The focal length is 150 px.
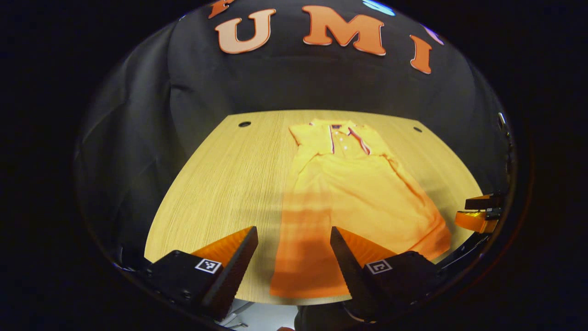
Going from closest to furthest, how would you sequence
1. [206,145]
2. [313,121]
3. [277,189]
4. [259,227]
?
1. [259,227]
2. [277,189]
3. [206,145]
4. [313,121]

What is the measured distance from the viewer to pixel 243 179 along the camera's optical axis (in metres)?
0.33

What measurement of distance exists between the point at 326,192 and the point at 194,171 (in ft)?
1.21

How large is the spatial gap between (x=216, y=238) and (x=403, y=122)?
0.94 meters

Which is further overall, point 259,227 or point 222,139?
point 222,139

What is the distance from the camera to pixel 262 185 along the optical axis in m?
0.31

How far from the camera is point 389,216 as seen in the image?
225 mm

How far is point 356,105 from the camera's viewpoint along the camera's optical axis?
63.2 cm

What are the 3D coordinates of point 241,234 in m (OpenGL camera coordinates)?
(-0.051, -0.071, -0.122)

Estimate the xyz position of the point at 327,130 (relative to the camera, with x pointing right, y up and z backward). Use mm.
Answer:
(118, 150, -486)

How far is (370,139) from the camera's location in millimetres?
432

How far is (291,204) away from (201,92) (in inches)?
29.15

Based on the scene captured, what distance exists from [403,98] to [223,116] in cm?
98.9

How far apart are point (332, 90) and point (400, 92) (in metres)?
0.38

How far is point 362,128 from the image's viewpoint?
0.49 metres

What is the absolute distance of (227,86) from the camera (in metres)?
0.55

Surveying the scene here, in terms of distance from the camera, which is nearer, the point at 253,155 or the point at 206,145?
the point at 253,155

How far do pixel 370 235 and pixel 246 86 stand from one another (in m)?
0.76

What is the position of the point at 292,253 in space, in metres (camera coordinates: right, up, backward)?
(-0.002, -0.151, -0.194)

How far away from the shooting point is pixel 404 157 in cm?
36.3

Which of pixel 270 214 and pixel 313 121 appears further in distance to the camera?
pixel 313 121

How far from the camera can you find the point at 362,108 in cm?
64.5

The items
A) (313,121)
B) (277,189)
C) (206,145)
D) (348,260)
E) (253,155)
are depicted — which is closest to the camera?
(348,260)
